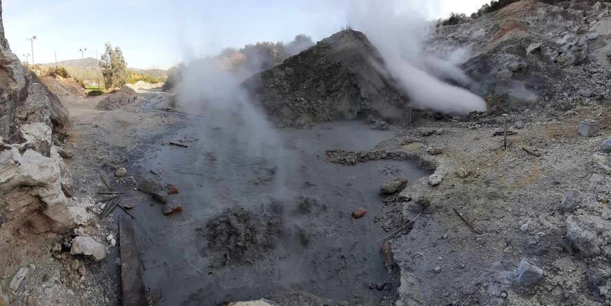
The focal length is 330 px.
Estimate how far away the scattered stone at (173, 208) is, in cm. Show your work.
Opposite edges: (162, 210), (181, 205)
Real span ≈ 35.8 cm
Apparent span = sqrt((181 - 162)^2 + (210 - 205)^2) = 20 px
Depth = focal length * real span / apparent span = 330 * 35.8 / 20 = 590.7 cm
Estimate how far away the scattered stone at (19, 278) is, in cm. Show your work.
Opposite edges: (26, 267), (10, 289)
Real span ≈ 33.2 cm
Apparent span = sqrt((26 - 10)^2 + (289 - 267)^2) = 27 px
Depth = focal length * real span / apparent span = 330 * 33.2 / 27 = 405.8 cm
